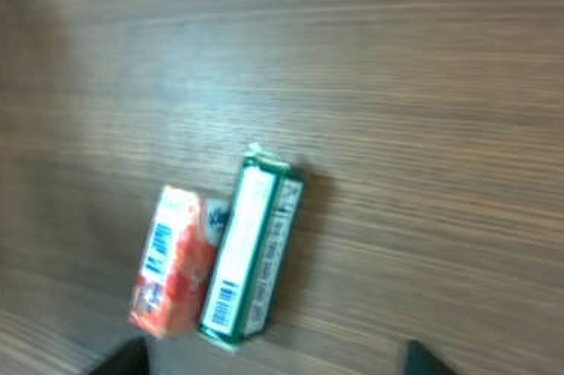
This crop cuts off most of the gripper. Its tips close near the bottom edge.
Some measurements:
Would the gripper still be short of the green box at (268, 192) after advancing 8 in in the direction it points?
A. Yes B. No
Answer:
B. No
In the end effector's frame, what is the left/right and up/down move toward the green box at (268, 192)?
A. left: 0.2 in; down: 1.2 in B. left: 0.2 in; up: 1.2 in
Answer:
A. left: 0.2 in; down: 1.2 in
